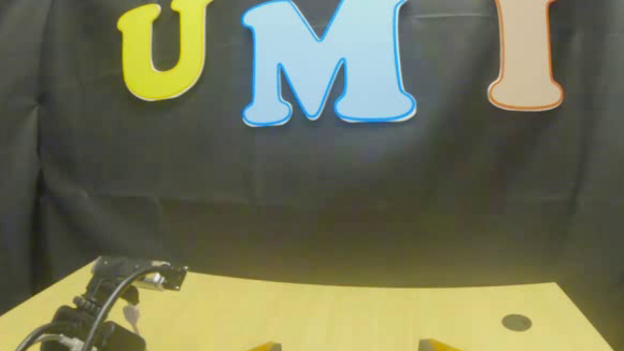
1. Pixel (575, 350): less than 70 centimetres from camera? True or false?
True
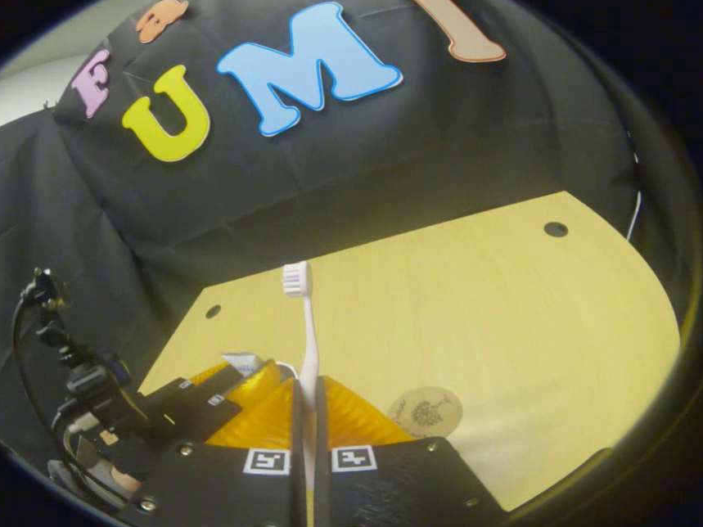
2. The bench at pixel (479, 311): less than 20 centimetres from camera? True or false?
False
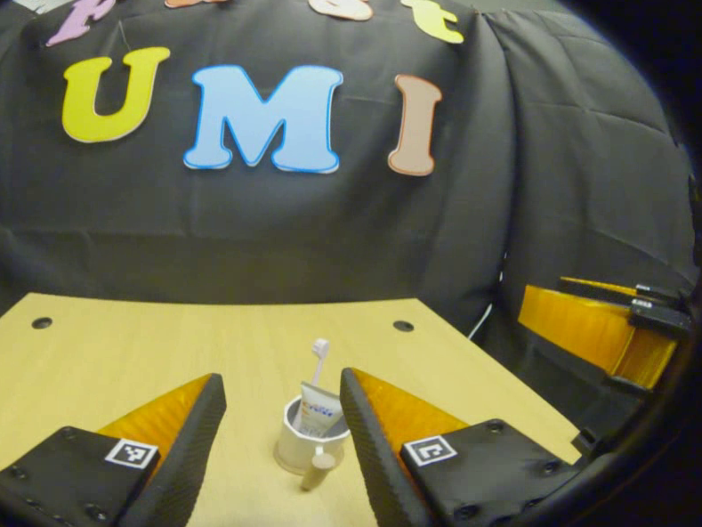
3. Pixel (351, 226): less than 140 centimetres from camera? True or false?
True
